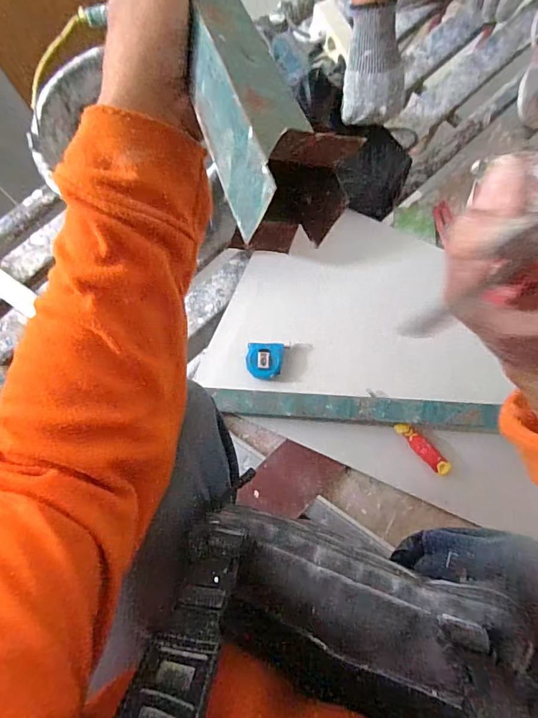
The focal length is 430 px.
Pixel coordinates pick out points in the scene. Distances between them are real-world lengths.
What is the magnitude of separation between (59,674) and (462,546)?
34.3 centimetres

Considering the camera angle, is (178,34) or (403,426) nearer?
(178,34)

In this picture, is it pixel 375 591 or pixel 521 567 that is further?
pixel 521 567

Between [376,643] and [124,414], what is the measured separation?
0.724 ft

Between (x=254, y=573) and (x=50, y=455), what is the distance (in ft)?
0.55

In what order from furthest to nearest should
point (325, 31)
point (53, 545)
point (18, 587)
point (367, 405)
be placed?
1. point (325, 31)
2. point (367, 405)
3. point (53, 545)
4. point (18, 587)

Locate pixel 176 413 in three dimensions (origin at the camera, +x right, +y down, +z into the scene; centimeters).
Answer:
(-6.8, 4.0, 31.4)

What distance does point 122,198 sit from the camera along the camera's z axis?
0.23 meters

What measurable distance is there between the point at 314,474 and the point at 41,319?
54.5cm

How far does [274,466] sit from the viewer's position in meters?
0.70

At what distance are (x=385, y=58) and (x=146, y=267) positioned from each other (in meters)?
0.57

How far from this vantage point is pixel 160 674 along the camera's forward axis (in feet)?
0.68

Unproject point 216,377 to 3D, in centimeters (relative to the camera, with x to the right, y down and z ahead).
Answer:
(-8.9, 3.1, 72.3)

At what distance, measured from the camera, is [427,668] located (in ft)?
0.87

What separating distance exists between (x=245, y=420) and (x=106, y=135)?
564mm

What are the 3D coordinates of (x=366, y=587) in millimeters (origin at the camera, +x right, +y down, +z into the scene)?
(63, 148, 279)

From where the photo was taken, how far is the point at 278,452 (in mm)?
705

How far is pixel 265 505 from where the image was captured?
0.69 m

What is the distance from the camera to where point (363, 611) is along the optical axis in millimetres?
280

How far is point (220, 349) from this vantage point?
2.452 ft

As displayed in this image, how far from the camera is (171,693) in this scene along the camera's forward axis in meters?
0.20

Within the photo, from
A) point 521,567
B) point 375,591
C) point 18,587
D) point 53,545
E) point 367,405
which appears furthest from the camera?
point 367,405

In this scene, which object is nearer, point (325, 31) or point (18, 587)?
point (18, 587)
